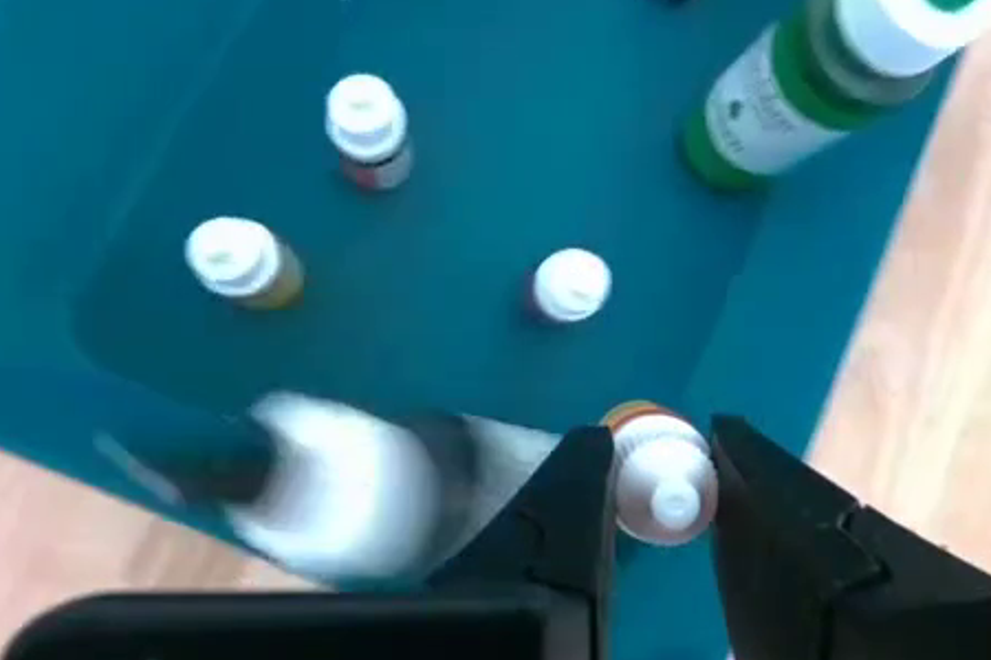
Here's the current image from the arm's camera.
Input: For a two-finger grasp, how wide is the white cap at (368, 124), in mm?
Output: 18
Input: Guess how far the white cap at (368, 124) is from the lens. [mm]
Output: 163
Input: Distance, the small white-capped bottle at (666, 476) to the white cap at (368, 124), in mm?
Output: 114
Input: What depth would a depth sensor at the camera report for the small white-capped bottle at (666, 476), in mm?
Output: 91
